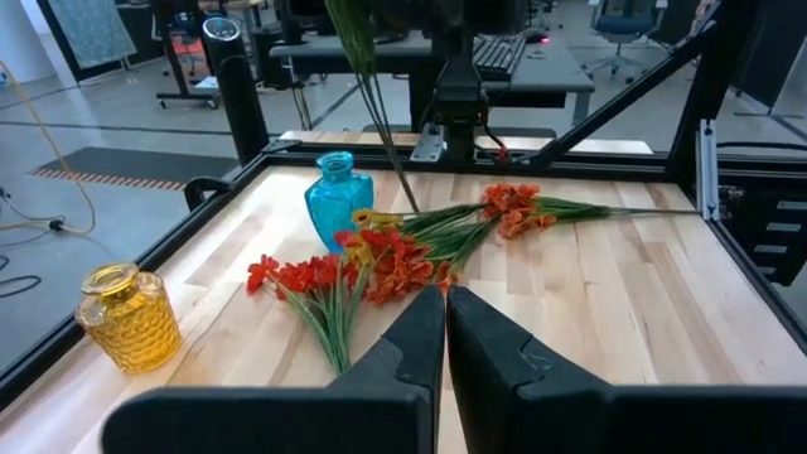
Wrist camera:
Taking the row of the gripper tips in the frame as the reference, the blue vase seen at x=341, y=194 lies above it.
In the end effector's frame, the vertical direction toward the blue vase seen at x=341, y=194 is down.
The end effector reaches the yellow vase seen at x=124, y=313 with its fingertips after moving 10.4in left, 5.4in down and 8.6in forward.
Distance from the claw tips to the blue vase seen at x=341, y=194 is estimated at 15.7in.
